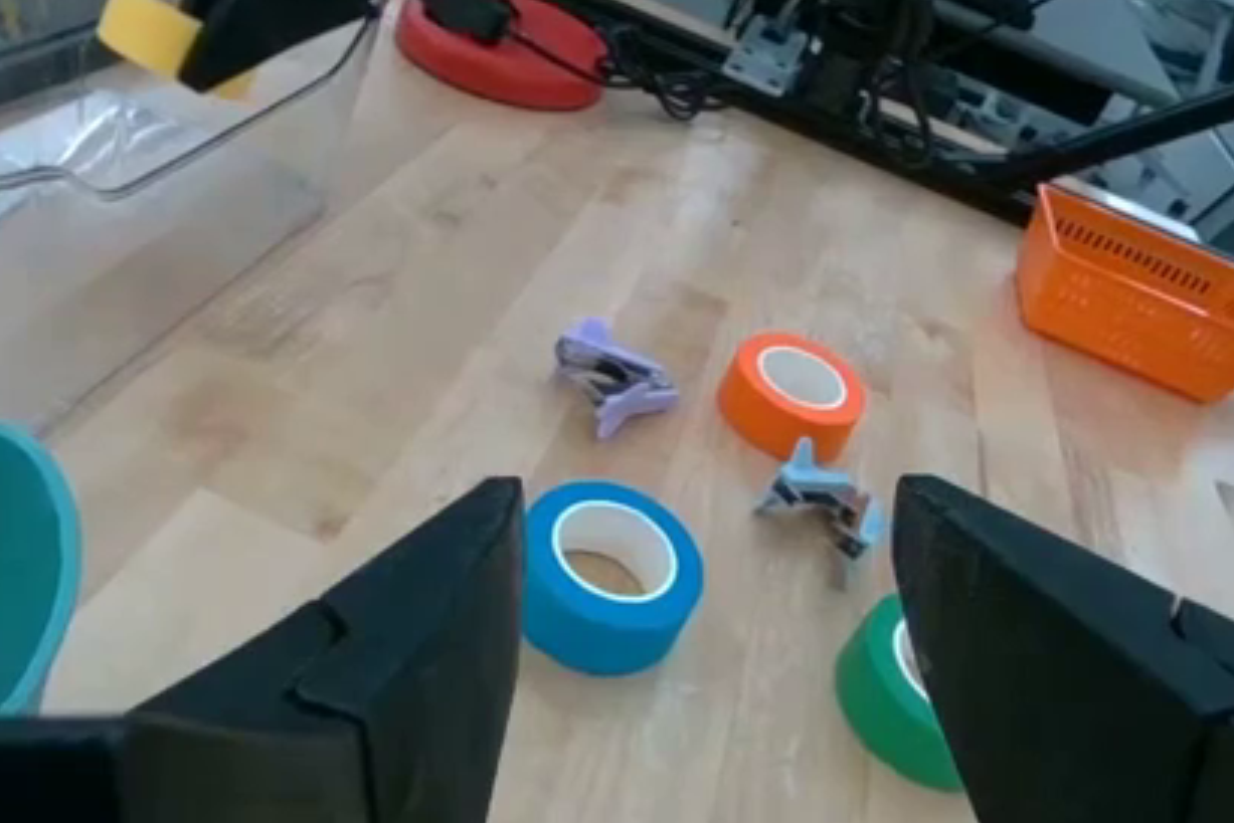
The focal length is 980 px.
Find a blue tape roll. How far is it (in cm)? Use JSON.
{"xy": [601, 631], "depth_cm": 29.8}
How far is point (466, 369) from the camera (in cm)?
40.9
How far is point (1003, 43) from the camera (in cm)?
102.2
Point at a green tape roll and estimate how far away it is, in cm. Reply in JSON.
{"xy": [879, 688], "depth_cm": 31.5}
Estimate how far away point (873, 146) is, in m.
0.746
